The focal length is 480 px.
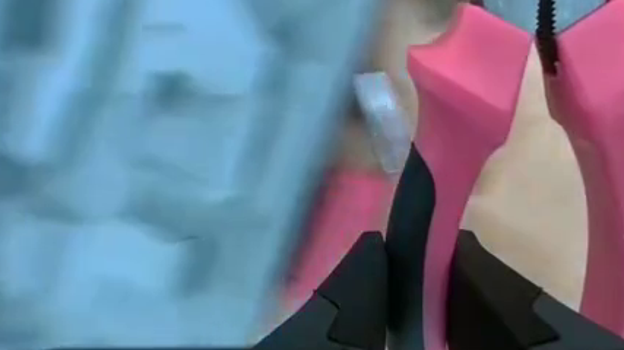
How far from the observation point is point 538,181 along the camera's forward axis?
14.0cm

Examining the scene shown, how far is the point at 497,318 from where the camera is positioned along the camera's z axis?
0.210 ft

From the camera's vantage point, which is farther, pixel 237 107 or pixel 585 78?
pixel 237 107

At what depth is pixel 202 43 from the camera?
0.151m

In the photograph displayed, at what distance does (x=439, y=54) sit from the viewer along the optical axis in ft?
0.260

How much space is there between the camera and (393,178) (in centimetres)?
14.9

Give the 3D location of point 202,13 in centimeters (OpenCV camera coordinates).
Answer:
(-3.3, -5.0, 15.0)

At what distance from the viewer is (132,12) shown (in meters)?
0.161

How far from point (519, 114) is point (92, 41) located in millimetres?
141

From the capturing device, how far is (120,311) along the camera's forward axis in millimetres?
179

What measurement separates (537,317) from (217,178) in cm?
11.6

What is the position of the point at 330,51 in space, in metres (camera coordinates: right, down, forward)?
(0.006, -0.036, 0.136)

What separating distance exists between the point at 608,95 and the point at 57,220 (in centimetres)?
17.6

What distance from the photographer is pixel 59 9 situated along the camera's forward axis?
0.567 feet

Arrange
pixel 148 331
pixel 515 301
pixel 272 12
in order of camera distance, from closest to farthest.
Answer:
pixel 515 301 → pixel 272 12 → pixel 148 331

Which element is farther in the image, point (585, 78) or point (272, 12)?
point (272, 12)

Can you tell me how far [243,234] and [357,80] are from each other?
0.063m
